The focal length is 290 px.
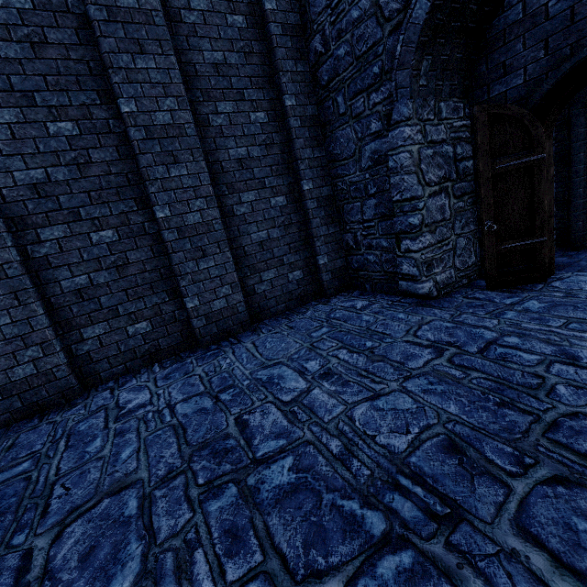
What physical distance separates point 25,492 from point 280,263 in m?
4.54

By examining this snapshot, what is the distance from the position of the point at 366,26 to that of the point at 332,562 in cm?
604

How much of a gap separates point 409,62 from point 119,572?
574 cm

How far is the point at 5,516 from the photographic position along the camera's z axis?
2400 mm

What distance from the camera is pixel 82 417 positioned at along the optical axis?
146 inches

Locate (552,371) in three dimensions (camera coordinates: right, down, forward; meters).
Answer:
(2.27, 0.69, 2.57)

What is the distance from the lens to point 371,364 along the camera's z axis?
132 inches

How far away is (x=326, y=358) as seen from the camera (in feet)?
12.3

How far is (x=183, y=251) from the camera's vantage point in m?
4.78

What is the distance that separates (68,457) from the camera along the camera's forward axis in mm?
2982

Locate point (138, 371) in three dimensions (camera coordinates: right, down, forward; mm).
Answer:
(-2514, 1260, 4773)

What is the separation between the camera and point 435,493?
5.86 ft

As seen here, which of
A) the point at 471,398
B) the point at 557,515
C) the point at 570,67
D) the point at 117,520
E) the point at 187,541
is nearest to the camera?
the point at 557,515

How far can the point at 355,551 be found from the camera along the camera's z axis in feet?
5.21

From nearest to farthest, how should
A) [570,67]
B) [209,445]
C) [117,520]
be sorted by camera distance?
[117,520], [209,445], [570,67]

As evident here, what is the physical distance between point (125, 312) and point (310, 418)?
352 cm

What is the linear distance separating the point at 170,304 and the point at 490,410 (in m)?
4.55

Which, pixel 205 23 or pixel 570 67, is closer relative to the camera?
pixel 570 67

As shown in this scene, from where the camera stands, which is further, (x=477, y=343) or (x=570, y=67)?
(x=570, y=67)

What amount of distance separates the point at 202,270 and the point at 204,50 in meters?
3.57

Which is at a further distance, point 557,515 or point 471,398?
point 471,398

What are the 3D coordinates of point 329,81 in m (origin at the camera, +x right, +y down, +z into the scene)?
(0.64, -3.76, 5.20)

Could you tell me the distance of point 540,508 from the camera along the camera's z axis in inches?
62.3
